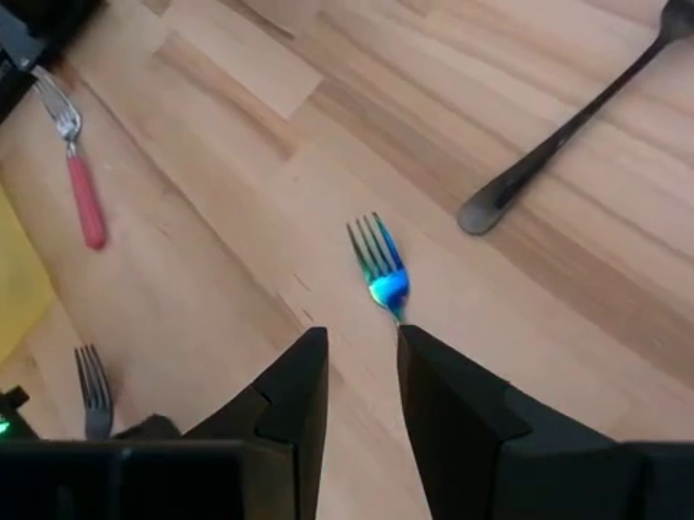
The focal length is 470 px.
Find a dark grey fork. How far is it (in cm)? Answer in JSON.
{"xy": [93, 382], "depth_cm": 33.7}
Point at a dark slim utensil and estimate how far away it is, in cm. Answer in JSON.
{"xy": [479, 211], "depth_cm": 26.1}
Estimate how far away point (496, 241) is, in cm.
25.5
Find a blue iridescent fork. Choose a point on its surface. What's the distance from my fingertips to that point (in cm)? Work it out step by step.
Where the fingertips would meet: pixel (369, 342), depth ≈ 10.9 cm
Blue iridescent fork: pixel (373, 244), depth ≈ 28.1 cm
Ahead = object depth - fingertip depth = 28.1 - 10.9 = 17.2 cm
Right of the fingertips ≈ 1.9 cm
Down from the fingertips ≈ -2.9 cm
Distance = √(ahead² + right² + down²) = √(17.2² + 1.9² + (-2.9)²) = 17.5 cm
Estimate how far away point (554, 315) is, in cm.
23.3
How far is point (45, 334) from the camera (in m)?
0.384
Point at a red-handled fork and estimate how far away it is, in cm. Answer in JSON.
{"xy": [64, 114], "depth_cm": 45.2}
